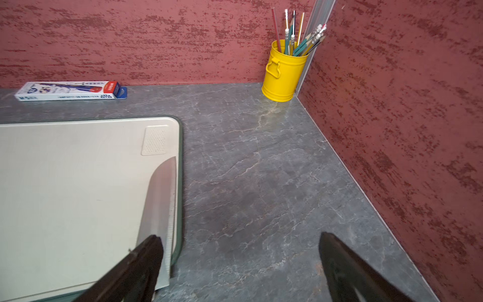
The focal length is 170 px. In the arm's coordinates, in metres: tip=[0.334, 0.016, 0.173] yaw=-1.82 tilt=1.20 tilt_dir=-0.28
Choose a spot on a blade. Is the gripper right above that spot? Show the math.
Blade: at (158, 213)
Spot straight below the gripper: (228, 282)
Error right in the picture ≈ -0.108 m
Error up in the picture ≈ 0.074 m
Picture right, in the arm's axes = (cos(yaw), sin(yaw)) = (cos(-1.82), sin(-1.82)) = (-0.247, -0.969)
Picture up, in the arm's axes = (-sin(yaw), cos(yaw)) = (0.969, -0.247)
Move = error right × picture right + error up × picture up = -0.108 × (-0.247, -0.969) + 0.074 × (0.969, -0.247) = (0.098, 0.086) m
Goal = tip + move = (0.334, 0.016) + (0.098, 0.086) = (0.432, 0.102) m
Length of the move = √(0.098² + 0.086²) = 0.130 m
Lined up (within 0.02 m)? 0.130 ≥ 0.02, so no
